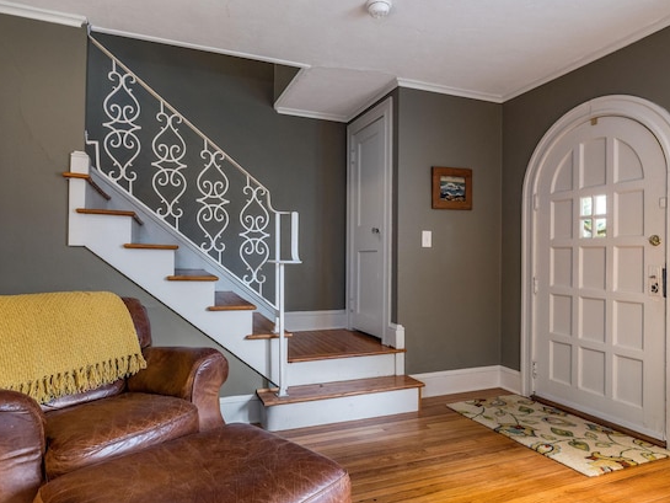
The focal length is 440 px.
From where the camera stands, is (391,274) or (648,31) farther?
(391,274)

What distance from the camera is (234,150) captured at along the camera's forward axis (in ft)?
13.5

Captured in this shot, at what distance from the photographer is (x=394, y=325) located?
11.4ft

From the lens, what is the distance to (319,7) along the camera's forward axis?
2406 millimetres

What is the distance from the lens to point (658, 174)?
2.60 m

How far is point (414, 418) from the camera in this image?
3.03m

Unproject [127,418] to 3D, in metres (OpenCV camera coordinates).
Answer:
(-0.80, 0.64, 1.71)

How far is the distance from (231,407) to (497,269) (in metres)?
2.39

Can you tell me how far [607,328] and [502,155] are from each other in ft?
5.29

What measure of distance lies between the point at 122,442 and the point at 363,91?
305cm

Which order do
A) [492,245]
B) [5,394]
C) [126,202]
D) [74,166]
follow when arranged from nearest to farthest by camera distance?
[5,394] → [74,166] → [126,202] → [492,245]

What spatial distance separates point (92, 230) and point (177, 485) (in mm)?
1809

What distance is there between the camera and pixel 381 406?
306 centimetres

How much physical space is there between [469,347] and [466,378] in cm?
25

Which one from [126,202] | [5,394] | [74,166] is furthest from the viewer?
[126,202]

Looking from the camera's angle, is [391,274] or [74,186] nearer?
[74,186]

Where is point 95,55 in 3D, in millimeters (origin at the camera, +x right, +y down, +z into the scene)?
(-2074, -1691, 3776)

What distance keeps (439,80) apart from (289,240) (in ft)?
6.40

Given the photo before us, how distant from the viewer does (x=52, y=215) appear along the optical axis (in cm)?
253

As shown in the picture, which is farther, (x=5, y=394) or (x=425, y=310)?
(x=425, y=310)

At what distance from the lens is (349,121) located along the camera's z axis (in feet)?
14.3

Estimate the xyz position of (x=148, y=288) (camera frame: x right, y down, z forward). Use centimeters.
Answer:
(-113, 22, 268)

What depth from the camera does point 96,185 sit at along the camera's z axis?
2838 mm
